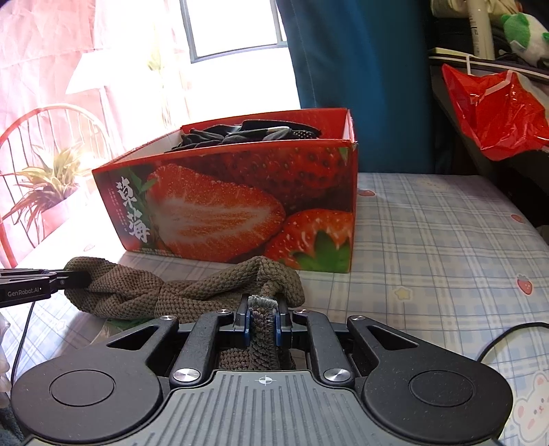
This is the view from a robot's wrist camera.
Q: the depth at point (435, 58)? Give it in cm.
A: The estimated depth of point (435, 58) from the camera is 29.4 centimetres.
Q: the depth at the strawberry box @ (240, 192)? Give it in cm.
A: The estimated depth of the strawberry box @ (240, 192) from the camera is 21.9 centimetres.
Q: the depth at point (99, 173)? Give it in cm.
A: The estimated depth of point (99, 173) from the camera is 26.2 centimetres.
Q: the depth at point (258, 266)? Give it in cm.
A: The estimated depth of point (258, 266) from the camera is 15.4 centimetres.
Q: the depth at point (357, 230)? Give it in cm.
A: The estimated depth of point (357, 230) from the camera is 29.7 centimetres.
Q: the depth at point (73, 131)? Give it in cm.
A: The estimated depth of point (73, 131) from the camera is 48.8 centimetres.
